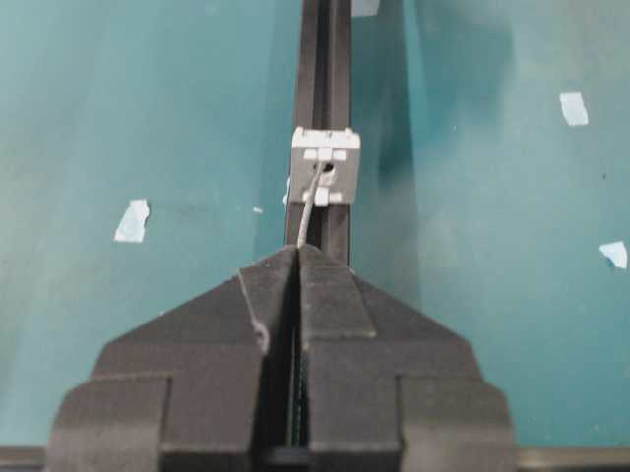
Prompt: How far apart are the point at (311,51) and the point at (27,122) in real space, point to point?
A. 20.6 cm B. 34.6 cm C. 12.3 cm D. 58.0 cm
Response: C

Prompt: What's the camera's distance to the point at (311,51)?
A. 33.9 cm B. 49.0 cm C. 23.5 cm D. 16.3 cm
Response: C

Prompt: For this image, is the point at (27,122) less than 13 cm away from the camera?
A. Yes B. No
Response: B

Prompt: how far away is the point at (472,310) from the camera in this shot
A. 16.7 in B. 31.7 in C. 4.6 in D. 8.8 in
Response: D

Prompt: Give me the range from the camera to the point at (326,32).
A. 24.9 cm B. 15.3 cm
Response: A

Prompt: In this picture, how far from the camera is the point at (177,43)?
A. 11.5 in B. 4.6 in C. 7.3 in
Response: A

